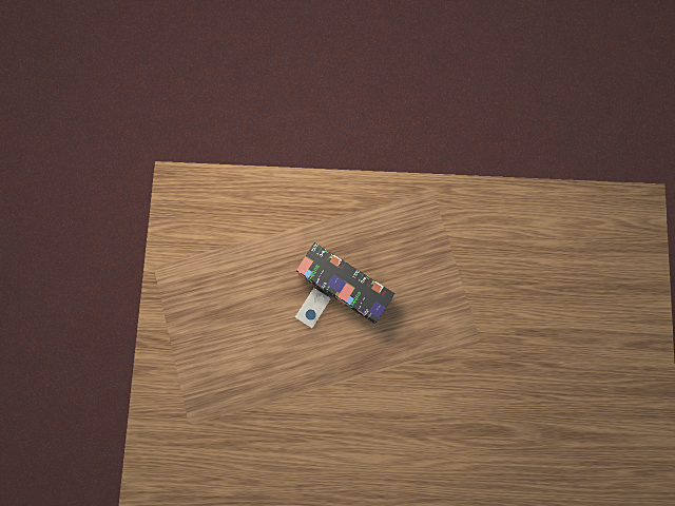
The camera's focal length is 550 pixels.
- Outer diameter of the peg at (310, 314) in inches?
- 0.9 inches.
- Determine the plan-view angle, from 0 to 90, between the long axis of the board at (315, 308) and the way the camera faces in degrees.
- 32 deg.
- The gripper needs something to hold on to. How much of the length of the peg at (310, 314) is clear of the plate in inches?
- 0.3 inches.
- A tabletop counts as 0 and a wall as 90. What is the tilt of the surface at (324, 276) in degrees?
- 0 deg.
